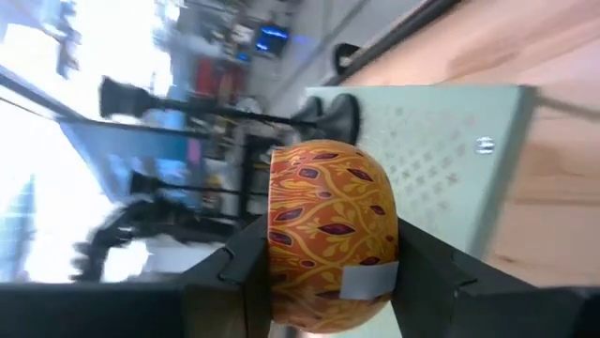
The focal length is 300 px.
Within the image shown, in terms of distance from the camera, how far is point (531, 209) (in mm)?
266

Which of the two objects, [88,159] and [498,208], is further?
[88,159]

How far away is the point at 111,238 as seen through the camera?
60.9 centimetres

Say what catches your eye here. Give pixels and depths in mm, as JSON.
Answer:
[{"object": "small orange patterned bowl", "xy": [327, 225], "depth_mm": 78}]

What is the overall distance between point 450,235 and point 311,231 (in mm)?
113

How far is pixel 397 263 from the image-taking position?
0.273ft

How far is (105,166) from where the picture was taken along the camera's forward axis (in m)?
1.070

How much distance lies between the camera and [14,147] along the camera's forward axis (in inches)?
109.02

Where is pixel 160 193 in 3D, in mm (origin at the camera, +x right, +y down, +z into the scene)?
(-330, 55, 713)

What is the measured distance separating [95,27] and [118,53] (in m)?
0.319

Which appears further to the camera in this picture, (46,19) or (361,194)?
(46,19)

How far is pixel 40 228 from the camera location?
291.4 cm

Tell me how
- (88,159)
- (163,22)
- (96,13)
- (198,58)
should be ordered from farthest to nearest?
(198,58), (163,22), (96,13), (88,159)

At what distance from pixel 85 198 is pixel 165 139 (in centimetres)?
275.6

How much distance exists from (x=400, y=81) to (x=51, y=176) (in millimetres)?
3580

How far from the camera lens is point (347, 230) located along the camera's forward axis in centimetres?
7.8

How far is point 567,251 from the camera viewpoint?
0.777 feet

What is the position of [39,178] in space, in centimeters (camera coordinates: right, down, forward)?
(-250.9, 7.8, 288.6)
